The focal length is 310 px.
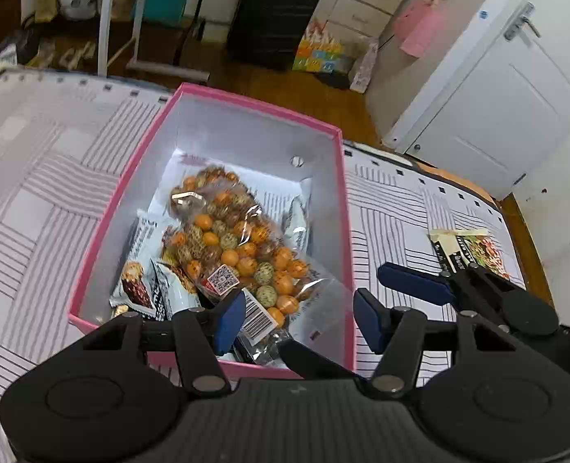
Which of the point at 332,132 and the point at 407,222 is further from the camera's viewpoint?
the point at 407,222

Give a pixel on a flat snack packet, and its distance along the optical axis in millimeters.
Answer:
(472, 249), 435 millimeters

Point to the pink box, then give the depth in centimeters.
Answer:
(346, 224), 28.3 centimeters

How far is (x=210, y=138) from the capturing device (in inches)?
15.16

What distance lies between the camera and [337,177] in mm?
334

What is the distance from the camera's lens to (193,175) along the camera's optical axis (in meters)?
0.39

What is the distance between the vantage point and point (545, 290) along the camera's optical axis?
1.21 metres

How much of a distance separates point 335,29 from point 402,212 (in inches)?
58.35

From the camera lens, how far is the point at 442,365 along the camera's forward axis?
34.7 cm

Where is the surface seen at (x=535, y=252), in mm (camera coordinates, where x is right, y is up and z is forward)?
(1431, -129, 1326)

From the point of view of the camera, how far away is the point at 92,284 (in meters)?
0.19

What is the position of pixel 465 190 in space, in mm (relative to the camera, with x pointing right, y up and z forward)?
(410, 93, 608)

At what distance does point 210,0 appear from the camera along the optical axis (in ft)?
4.01

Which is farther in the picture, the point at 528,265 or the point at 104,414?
the point at 528,265

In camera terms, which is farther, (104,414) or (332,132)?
(332,132)

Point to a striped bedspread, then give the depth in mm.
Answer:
(34, 199), 278 mm

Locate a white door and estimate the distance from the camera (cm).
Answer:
(505, 85), 102.5 cm

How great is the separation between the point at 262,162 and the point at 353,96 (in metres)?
1.43

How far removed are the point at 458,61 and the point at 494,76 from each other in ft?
0.68

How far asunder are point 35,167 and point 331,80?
64.15 inches

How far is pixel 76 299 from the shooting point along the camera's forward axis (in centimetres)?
16.9
